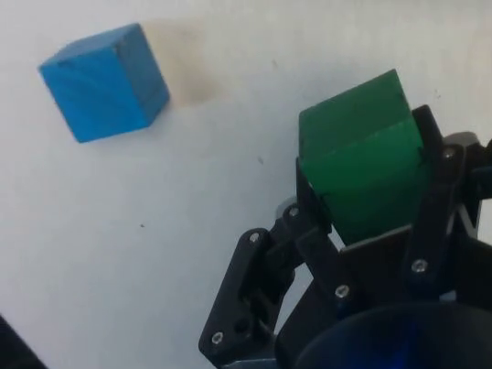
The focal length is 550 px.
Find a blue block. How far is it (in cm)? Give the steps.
Location: (104, 81)
Endpoints: (59, 106), (156, 64)
Size in the image = sqrt((156 - 59)^2 + (106 - 64)^2) = 106 px
Actual size: about 6.4 cm
Distance from the camera = focal length * actual size / size in the image = 550 * 6.4 / 106 = 33.2 cm
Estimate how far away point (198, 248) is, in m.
0.443
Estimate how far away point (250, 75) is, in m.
0.358
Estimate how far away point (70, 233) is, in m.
0.445
